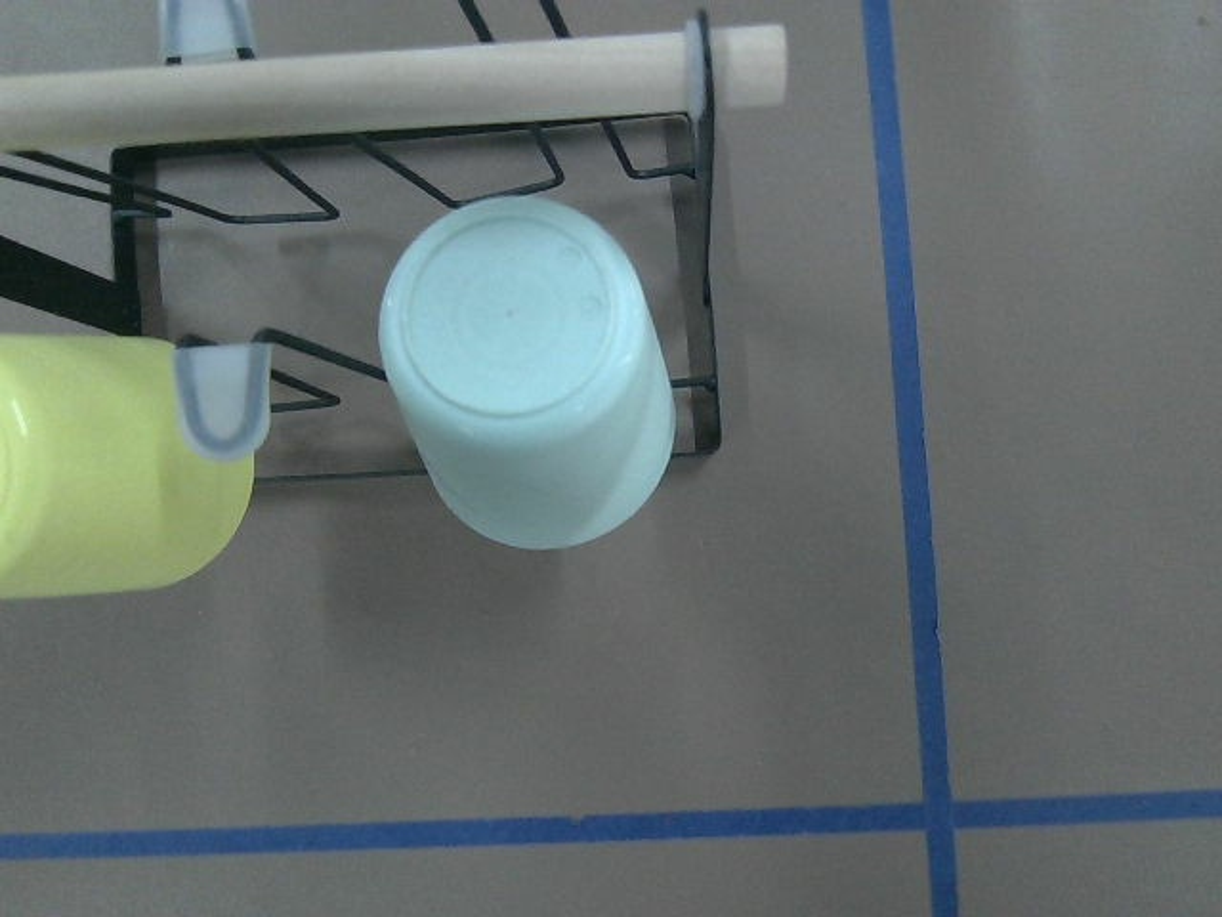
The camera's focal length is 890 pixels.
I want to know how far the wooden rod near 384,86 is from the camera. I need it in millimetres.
It's 172mm away.
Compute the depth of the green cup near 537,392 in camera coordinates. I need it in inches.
I'd estimate 7.3in.
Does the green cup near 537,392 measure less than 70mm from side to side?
yes
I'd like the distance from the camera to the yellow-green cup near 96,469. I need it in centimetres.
Somewhere near 20.5cm.
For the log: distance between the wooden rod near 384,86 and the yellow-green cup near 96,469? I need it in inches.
Approximately 4.4in.
